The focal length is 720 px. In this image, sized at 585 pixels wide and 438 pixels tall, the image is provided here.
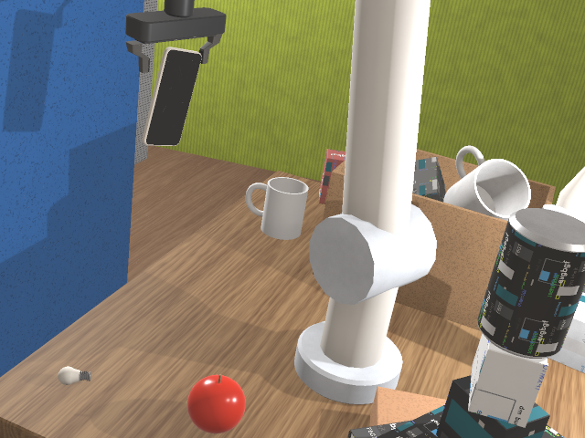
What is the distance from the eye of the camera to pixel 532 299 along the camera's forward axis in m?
0.583

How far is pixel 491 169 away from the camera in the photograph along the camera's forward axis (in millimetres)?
1017

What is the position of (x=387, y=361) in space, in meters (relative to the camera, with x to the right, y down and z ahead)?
(0.113, 0.171, 0.866)

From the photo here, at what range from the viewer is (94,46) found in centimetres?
134.5

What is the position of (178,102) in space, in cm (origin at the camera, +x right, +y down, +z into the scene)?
(-16.9, -17.3, 107.3)

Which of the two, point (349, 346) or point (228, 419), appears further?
point (349, 346)

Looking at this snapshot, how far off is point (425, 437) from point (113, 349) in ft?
1.259

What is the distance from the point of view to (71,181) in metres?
1.404

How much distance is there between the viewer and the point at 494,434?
0.640 meters

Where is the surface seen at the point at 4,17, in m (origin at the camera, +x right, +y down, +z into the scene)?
(-0.444, -0.310, 1.112)

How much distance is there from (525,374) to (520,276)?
0.091m

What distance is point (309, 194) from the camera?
1373 millimetres

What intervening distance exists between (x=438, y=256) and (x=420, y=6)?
407 millimetres

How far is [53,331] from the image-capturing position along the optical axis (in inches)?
59.05

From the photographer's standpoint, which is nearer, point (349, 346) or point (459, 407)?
point (459, 407)

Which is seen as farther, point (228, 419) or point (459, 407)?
point (228, 419)

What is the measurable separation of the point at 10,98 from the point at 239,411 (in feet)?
2.334

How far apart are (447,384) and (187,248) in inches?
17.46

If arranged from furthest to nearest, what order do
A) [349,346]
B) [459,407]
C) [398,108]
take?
1. [349,346]
2. [398,108]
3. [459,407]

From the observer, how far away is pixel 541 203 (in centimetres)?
112.4

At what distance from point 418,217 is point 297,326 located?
0.250 m

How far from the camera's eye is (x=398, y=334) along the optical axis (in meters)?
0.987

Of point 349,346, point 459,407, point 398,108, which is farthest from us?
point 349,346
